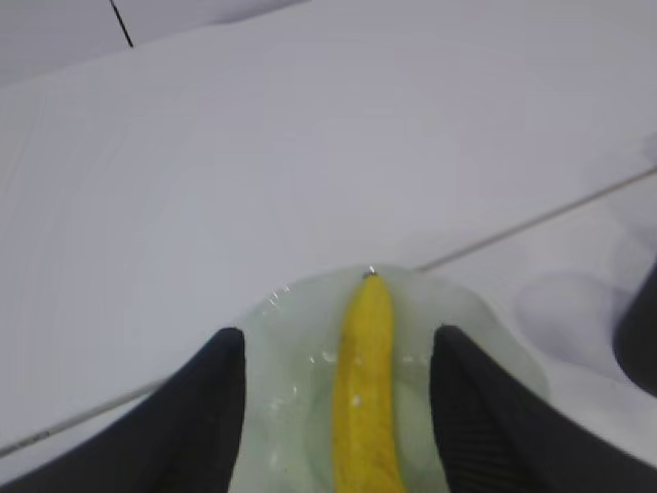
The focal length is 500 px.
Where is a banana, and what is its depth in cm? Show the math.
Location: (363, 412)
Edges: (332, 386), (392, 382)
Span in the image = √((392 - 332)² + (386 - 382)²) = 60 px
True span ≈ 4.0 cm
Distance = focal length · true span / span in the image = 500 · 4.0 / 60 = 33.3 cm
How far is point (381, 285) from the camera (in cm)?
36.8
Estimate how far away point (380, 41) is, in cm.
70.4
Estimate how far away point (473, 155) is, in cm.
52.8
